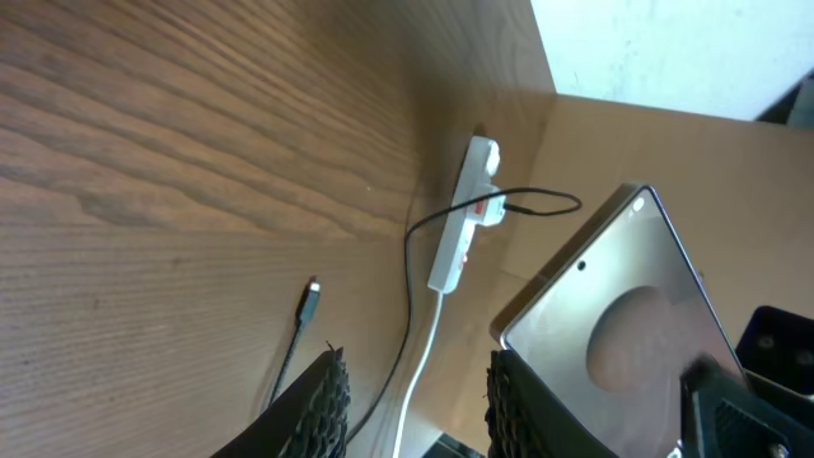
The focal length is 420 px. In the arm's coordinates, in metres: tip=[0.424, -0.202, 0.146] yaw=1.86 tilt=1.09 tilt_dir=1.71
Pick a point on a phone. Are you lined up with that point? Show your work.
Phone: pixel (608, 325)
Where the gripper would land if lowered straight down: (55, 211)
Offset right in the image ≈ 0.073 m
Offset up in the image ≈ -0.030 m
Image right, in the arm's axes = (cos(yaw), sin(yaw)) = (cos(1.86), sin(1.86)) = (-0.285, 0.958)
Image up, in the arm's axes = (-sin(yaw), cos(yaw)) = (-0.958, -0.285)
Move = offset right * image right + offset up * image up = 0.073 * (-0.285, 0.958) + (-0.030) * (-0.958, -0.285) = (0.008, 0.078) m
Target = tip + move = (0.424, -0.202) + (0.008, 0.078) = (0.432, -0.124) m
Distance to move = sqrt(0.008^2 + 0.078^2) = 0.078 m
Lined up (within 0.02 m)? 0.078 >= 0.02, so no
